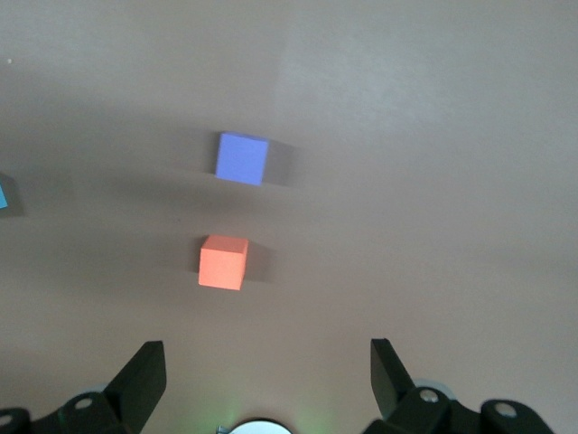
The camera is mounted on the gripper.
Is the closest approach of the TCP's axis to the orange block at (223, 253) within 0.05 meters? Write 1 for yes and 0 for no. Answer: 0
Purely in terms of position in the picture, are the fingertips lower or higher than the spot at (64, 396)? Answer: higher
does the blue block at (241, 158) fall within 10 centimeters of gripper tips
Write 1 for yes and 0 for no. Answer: 0
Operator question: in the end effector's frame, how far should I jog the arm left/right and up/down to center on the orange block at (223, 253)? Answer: left: 0.085 meters, then down: 0.032 meters
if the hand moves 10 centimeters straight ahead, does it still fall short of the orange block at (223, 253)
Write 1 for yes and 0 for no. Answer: 1
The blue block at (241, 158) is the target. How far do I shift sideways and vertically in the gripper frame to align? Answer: left: 0.052 meters, then up: 0.103 meters
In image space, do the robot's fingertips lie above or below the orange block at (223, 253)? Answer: below
